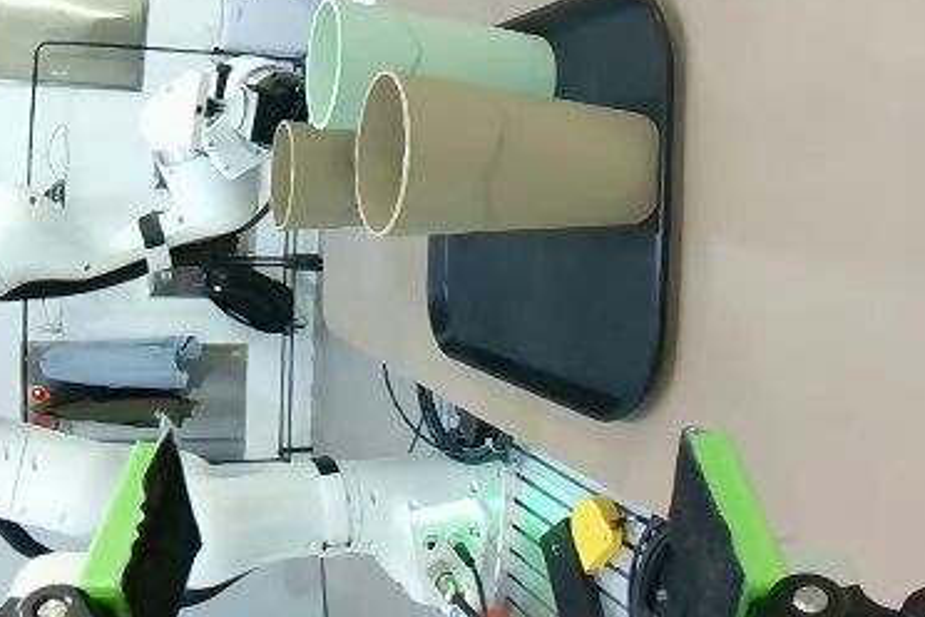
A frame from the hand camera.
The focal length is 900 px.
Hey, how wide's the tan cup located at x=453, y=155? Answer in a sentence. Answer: I'd say 7.0 centimetres.
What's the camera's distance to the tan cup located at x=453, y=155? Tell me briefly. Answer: Around 43.2 centimetres.
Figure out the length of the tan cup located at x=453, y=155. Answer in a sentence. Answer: I make the tan cup located at x=453, y=155 about 16.8 centimetres.
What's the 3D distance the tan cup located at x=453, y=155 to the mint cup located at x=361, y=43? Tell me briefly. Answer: ~14.6 centimetres
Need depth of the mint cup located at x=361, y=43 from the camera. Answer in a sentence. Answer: I'd estimate 54.6 centimetres.
